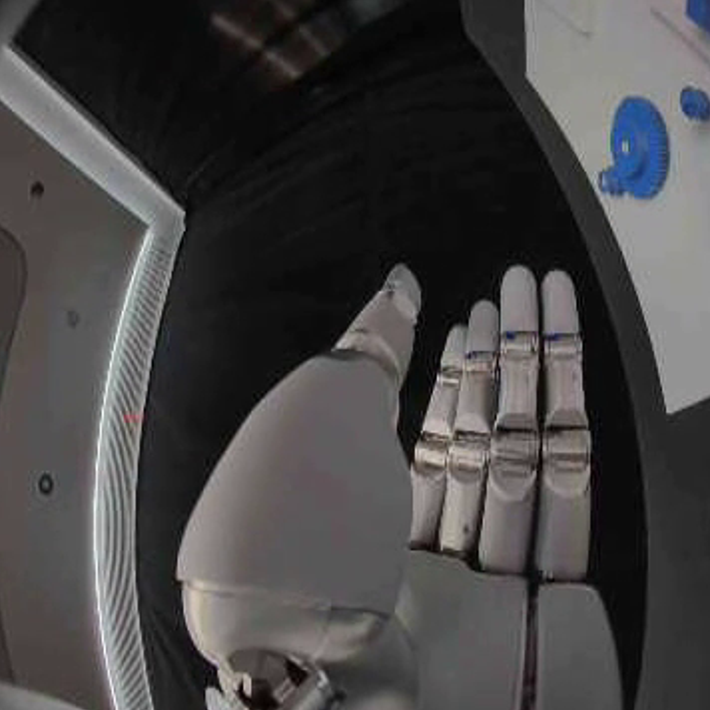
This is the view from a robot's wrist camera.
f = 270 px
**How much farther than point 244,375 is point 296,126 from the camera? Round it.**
0.29m.

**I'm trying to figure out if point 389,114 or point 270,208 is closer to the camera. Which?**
Point 389,114.

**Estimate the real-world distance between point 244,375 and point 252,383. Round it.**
0.05m.

